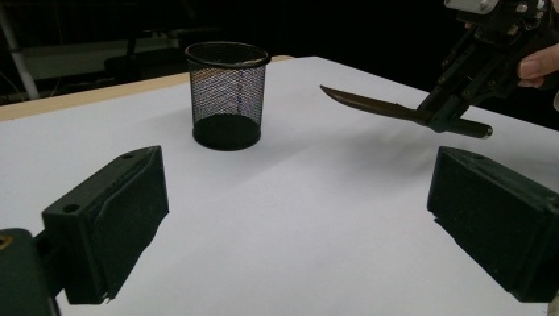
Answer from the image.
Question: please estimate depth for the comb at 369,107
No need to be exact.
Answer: 28cm

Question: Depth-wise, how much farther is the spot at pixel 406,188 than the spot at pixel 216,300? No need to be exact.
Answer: 12cm

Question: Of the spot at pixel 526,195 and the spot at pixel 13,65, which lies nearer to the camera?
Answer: the spot at pixel 526,195

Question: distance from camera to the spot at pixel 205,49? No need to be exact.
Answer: 32cm

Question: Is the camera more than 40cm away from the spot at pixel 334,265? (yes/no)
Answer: no

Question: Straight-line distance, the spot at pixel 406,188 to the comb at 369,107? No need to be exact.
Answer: 10cm

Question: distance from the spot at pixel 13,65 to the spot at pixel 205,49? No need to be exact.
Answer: 162cm

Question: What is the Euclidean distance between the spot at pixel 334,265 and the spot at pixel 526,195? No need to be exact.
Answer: 16cm

